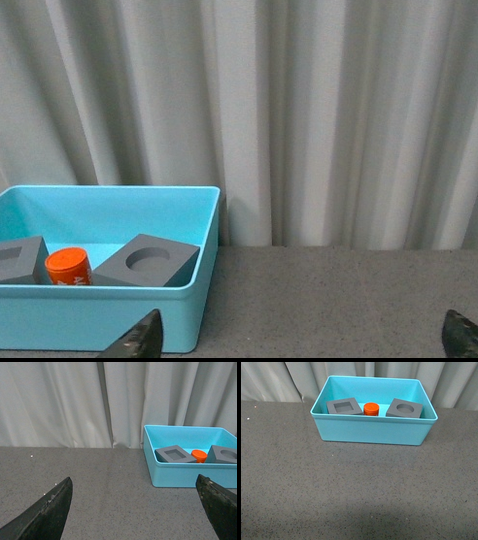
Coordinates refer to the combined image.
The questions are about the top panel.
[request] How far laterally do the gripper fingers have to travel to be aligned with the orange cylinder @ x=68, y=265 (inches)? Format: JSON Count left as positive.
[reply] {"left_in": 9.0}
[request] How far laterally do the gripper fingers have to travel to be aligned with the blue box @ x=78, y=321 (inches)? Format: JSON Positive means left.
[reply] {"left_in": 7.9}
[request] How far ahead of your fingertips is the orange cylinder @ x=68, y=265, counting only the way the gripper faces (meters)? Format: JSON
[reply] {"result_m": 0.281}
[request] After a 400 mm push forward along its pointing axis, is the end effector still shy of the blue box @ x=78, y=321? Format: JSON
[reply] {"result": false}
